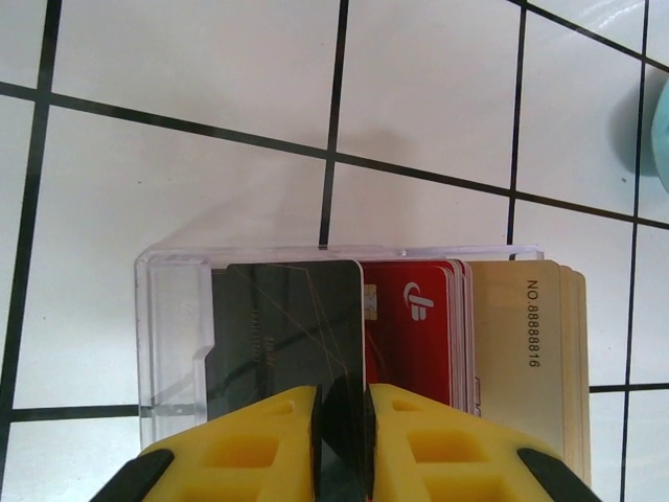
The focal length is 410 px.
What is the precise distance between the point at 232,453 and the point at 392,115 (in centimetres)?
15.2

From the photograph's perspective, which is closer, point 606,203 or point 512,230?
point 512,230

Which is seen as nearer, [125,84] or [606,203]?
[125,84]

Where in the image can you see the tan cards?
[523,345]

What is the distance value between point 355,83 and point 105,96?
95 mm

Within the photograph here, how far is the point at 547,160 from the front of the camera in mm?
218

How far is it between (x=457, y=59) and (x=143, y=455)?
7.91 inches

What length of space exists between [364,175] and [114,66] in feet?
0.32

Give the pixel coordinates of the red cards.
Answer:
[402, 361]

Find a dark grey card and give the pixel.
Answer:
[293,324]

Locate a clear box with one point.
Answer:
(172, 314)

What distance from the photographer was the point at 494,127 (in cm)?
20.3

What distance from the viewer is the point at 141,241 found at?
14.1cm

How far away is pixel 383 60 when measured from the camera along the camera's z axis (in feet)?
0.59

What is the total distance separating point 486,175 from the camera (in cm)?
20.1

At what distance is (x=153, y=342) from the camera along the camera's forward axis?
142 mm

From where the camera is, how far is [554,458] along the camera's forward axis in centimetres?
6.0

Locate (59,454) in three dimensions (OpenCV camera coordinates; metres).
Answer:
(-0.088, 0.064, 0.131)

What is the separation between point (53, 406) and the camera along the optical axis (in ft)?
0.43

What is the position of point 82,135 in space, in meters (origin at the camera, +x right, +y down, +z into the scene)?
(-0.083, -0.039, 0.134)

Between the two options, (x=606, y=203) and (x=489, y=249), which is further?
(x=606, y=203)

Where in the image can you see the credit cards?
[418, 335]
